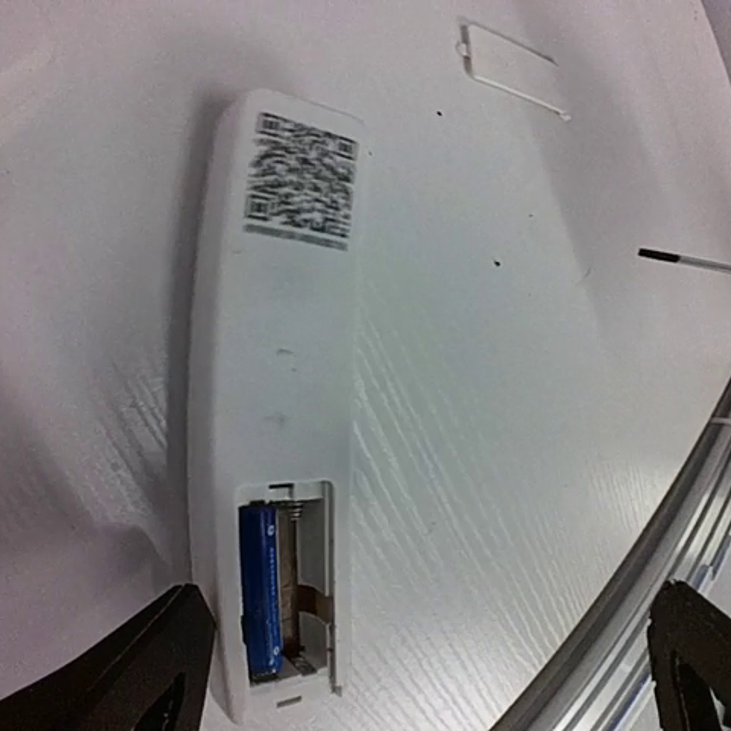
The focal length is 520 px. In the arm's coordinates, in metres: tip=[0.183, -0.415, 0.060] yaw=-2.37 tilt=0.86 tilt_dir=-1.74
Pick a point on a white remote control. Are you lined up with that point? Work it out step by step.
White remote control: pixel (268, 381)
Spot straight below the gripper: (339, 579)
Error right in the picture ≈ -0.016 m
Error up in the picture ≈ 0.048 m
Picture right, in the arm's axes = (cos(yaw), sin(yaw)) = (cos(-2.37), sin(-2.37)) = (-0.717, -0.697)
Picture up, in the arm's axes = (-sin(yaw), cos(yaw)) = (0.697, -0.717)
Move = error right * picture right + error up * picture up = -0.016 * (-0.717, -0.697) + 0.048 * (0.697, -0.717) = (0.045, -0.023) m
New position = tip + move = (0.183, -0.415) + (0.045, -0.023) = (0.228, -0.438) m
Length of the move = sqrt(0.045^2 + (-0.023)^2) = 0.051 m
Lined up (within 0.02 m)? 0.051 >= 0.02, so no
